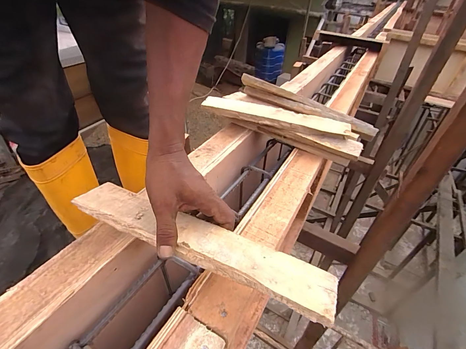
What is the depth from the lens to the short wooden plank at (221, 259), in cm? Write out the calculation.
Edge pixels: (89, 190), (335, 306)
Real size parallel to the image plane ≈ 32.9 cm
Size in pixels = √((335 − 89)² + (306 − 190)²) = 272 px
Focal length ≈ 260 px
Distance from the camera = focal length × real size / size in pixels = 260 × 32.9 / 272 = 31.4 cm
